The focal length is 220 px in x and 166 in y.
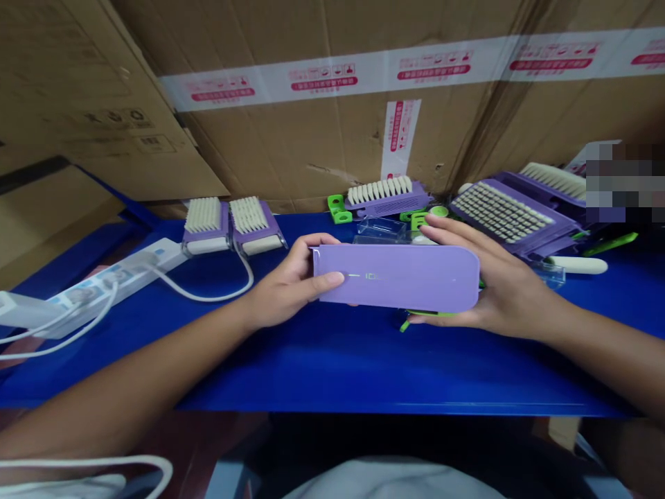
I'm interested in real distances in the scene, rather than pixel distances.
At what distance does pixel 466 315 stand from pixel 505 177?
0.319m

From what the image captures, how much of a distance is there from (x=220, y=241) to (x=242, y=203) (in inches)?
3.93

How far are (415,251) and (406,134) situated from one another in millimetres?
277

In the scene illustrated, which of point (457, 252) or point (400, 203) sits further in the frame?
point (400, 203)

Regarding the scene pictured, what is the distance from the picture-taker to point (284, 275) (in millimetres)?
209

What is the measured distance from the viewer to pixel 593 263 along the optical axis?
0.284 metres

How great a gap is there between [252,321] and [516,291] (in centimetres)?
21.9

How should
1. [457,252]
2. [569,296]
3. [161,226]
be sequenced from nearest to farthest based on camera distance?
[457,252]
[569,296]
[161,226]

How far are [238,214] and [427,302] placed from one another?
0.336 meters

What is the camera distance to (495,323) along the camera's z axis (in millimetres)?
180

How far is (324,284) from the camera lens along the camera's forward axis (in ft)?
0.637

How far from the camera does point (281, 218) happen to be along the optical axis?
443 millimetres

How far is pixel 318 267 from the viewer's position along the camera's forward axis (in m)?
0.211

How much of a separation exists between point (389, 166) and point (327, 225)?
17.2 centimetres

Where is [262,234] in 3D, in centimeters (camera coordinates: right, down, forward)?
(-11.6, -3.4, 36.5)

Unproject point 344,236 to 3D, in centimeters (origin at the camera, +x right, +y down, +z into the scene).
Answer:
(2.2, -3.0, 38.3)

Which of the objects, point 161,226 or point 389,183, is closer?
point 389,183

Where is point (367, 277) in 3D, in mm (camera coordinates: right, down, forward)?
(31, 33, 195)

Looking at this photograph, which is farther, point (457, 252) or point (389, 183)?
point (389, 183)

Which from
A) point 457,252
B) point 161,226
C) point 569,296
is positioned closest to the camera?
point 457,252

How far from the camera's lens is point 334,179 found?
1.317 feet

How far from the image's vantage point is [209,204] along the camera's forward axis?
40.6 cm

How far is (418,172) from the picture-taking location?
0.386 metres
